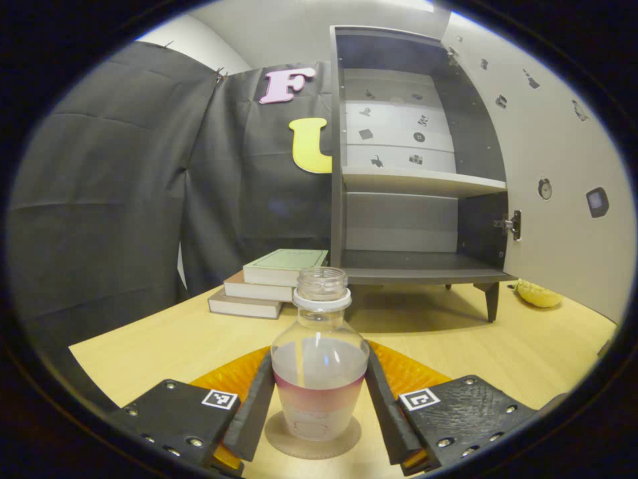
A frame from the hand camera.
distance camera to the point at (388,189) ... 535mm
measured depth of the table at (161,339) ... 294mm
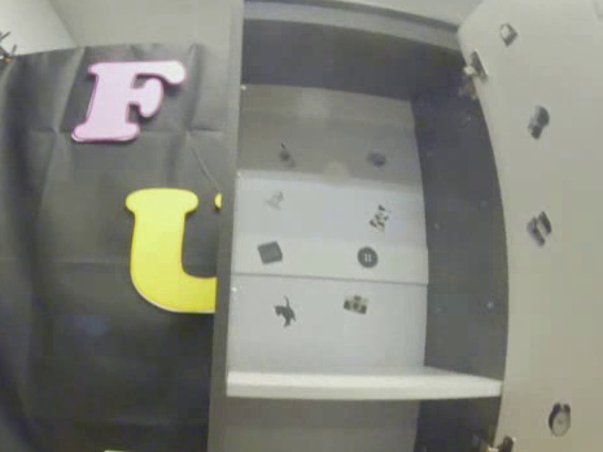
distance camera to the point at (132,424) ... 770mm
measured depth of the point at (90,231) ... 909mm
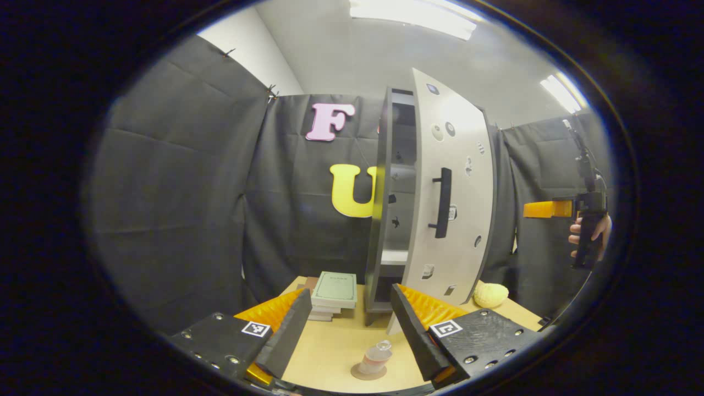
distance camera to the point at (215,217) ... 716mm
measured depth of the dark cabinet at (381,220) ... 498mm
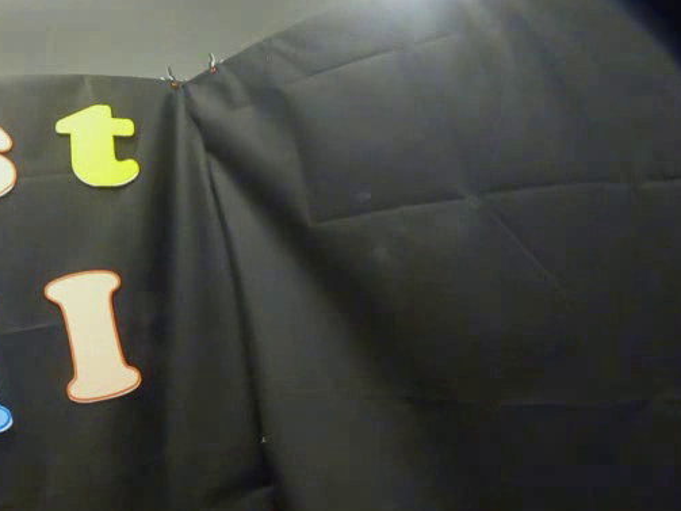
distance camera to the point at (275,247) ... 888mm
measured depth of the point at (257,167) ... 945mm
